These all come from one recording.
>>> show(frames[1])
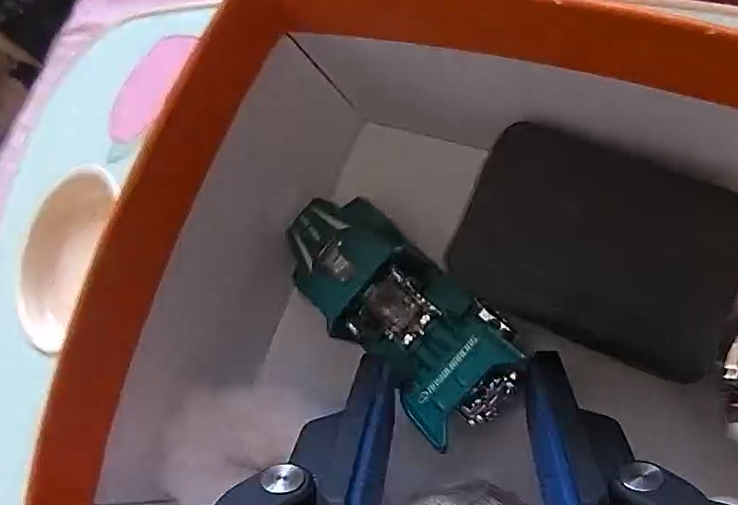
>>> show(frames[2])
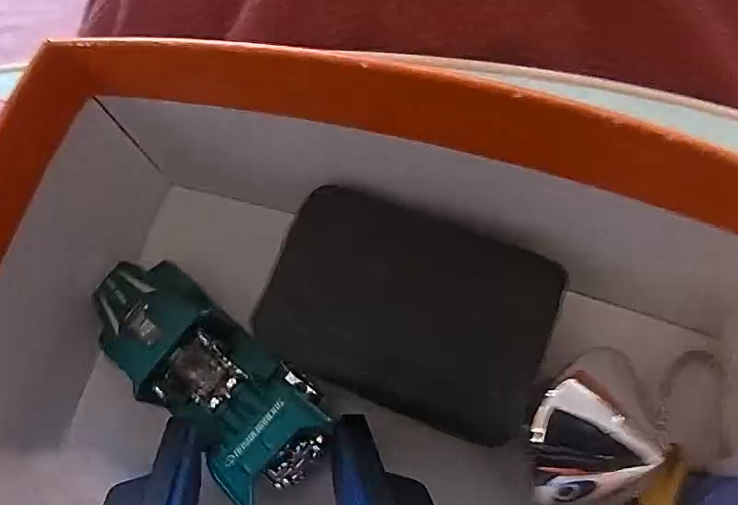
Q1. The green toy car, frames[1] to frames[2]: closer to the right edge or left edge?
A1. left edge

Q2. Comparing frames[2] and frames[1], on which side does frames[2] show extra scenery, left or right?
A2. right

